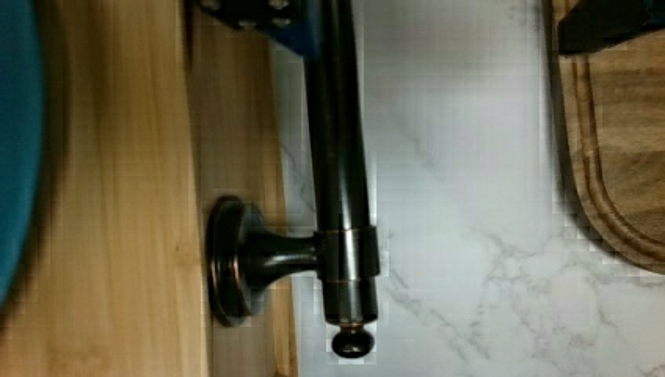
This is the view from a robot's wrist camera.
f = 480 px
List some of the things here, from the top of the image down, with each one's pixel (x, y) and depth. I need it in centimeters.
1. teal plate: [21, 73], 13.2 cm
2. wooden cutting board: [610, 104], 24.7 cm
3. wooden cutting board: [156, 112], 15.1 cm
4. dark bronze metal handle: [245, 258], 17.8 cm

